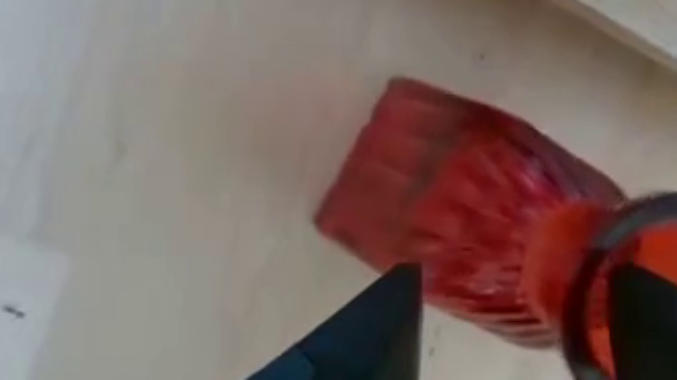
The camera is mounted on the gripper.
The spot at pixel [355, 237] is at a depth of 166 mm.
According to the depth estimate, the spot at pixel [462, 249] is 127 mm from the camera.
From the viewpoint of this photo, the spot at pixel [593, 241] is 99 mm away.
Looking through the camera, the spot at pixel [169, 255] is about 190 mm away.
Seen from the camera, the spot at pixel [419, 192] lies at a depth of 142 mm.
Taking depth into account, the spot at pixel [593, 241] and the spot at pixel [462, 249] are 32 mm apart.
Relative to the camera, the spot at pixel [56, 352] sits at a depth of 188 mm.
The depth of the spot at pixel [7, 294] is 183 mm.
